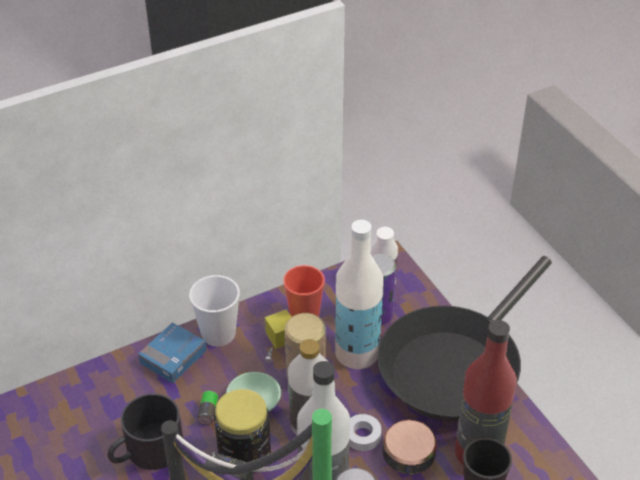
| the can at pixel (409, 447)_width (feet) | 0.3 |
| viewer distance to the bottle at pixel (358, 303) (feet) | 5.9 |
